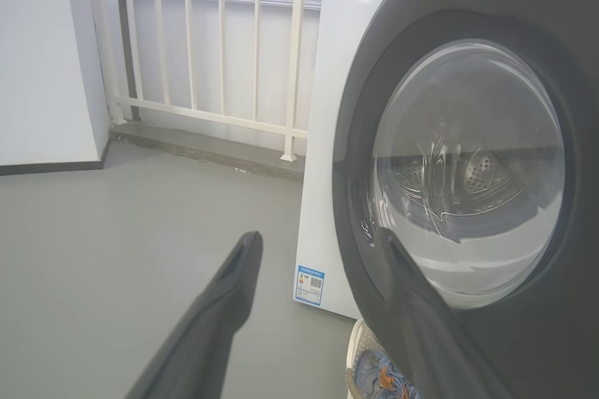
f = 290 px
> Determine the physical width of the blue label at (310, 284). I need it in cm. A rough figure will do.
roughly 7 centimetres
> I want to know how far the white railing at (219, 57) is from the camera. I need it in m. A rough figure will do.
roughly 1.45 metres
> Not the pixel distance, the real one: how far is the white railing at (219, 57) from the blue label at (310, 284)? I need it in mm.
roughly 1317 millimetres
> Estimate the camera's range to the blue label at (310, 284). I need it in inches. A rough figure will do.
roughly 28 inches
